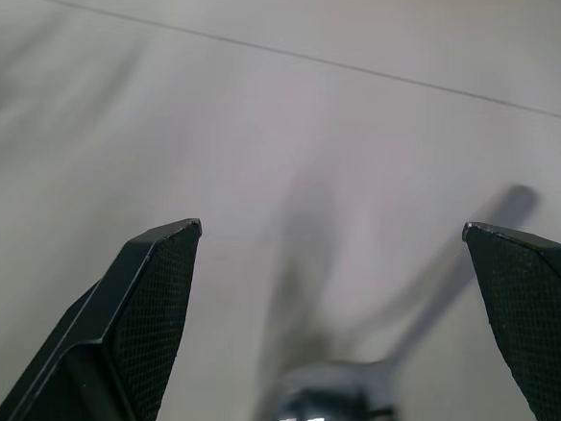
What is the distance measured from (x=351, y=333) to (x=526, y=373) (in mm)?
73

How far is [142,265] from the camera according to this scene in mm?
68

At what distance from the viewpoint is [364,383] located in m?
0.127

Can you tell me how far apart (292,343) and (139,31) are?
228mm

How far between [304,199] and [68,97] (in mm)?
146

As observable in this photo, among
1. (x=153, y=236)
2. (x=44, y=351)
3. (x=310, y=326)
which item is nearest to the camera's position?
(x=44, y=351)

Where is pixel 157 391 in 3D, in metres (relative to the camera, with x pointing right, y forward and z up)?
(-0.023, 0.071, -0.034)

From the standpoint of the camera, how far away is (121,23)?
257mm

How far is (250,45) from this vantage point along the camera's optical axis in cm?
25.2

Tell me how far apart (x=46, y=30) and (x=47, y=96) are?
0.072m

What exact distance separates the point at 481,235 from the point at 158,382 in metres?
0.080

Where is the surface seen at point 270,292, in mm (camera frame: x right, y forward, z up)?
(-4, 150, -32)

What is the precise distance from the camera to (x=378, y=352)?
137mm

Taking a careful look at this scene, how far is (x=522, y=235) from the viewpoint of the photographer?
0.275ft

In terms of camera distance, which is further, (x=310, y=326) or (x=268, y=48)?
(x=268, y=48)

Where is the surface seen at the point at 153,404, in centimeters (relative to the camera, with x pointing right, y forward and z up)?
(-2.3, 6.9, -3.6)

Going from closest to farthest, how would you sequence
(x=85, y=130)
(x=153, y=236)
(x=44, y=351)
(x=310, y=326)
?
(x=44, y=351) < (x=153, y=236) < (x=310, y=326) < (x=85, y=130)

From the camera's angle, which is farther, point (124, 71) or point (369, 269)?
point (124, 71)

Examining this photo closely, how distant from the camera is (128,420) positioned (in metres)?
0.063

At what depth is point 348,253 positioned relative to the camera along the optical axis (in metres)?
0.163

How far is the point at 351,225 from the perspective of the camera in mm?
171

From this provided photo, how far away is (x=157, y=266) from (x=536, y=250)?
0.241ft

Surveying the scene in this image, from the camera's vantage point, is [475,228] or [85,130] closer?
[475,228]
